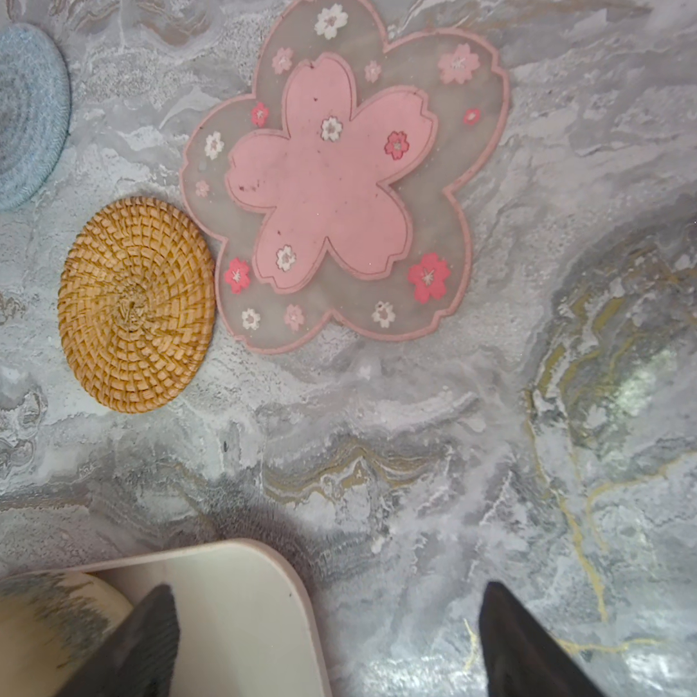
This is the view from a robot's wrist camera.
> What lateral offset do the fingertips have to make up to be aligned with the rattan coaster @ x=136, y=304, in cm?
The lateral shift required before the jaws line up with the rattan coaster @ x=136, y=304 is 9.7 centimetres left.
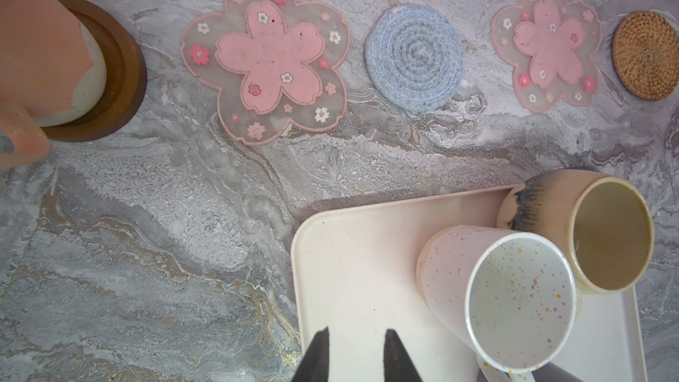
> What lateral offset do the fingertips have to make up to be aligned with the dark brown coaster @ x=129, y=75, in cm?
The lateral shift required before the jaws line up with the dark brown coaster @ x=129, y=75 is 18.7 centimetres left.
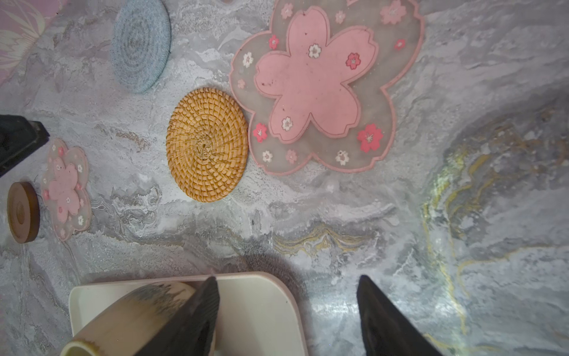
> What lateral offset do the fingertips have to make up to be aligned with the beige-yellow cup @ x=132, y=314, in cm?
The lateral shift required before the jaws line up with the beige-yellow cup @ x=132, y=314 is 11.6 centimetres left.
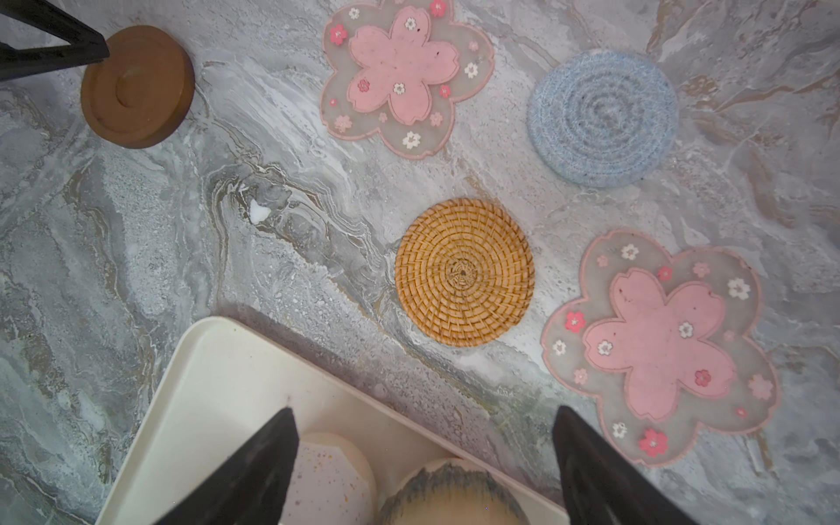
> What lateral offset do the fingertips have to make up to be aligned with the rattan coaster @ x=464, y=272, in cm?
The lateral shift required before the jaws line up with the rattan coaster @ x=464, y=272 is 3.6 centimetres right.
